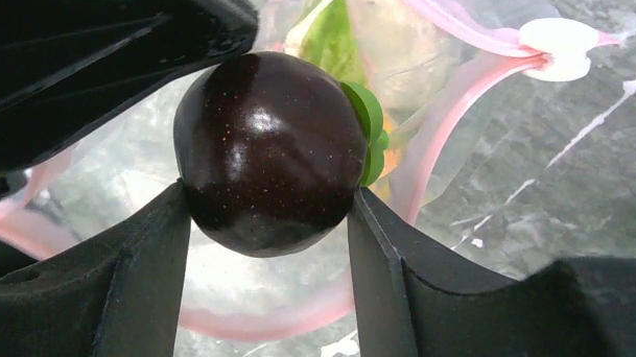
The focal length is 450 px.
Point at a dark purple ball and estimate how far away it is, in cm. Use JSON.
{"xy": [268, 166], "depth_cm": 12.1}
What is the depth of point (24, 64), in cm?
9.6
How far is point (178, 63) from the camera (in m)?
0.128
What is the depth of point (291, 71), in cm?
13.2
